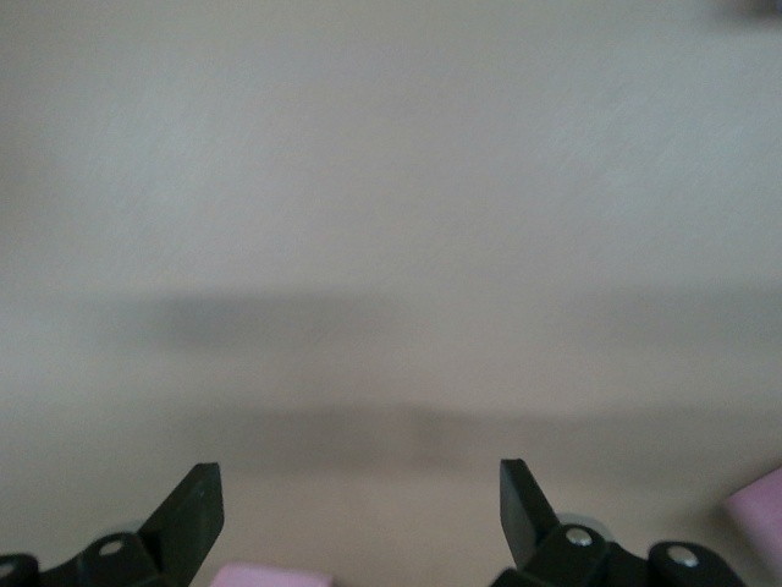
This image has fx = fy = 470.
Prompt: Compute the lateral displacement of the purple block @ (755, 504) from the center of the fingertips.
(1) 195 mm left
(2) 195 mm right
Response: 2

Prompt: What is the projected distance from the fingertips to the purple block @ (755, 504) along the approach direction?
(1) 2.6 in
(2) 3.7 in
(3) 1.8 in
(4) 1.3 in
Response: 1

